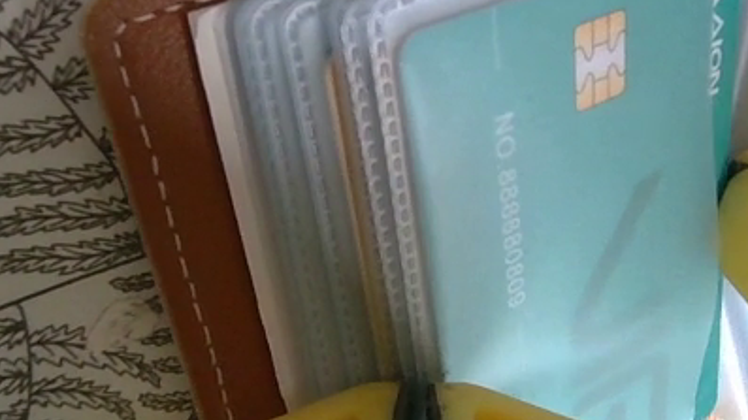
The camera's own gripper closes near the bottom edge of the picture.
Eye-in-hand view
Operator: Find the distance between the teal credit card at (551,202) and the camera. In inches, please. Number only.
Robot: 3.5
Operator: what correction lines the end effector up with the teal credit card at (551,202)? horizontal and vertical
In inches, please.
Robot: 0.6 right, 1.1 up
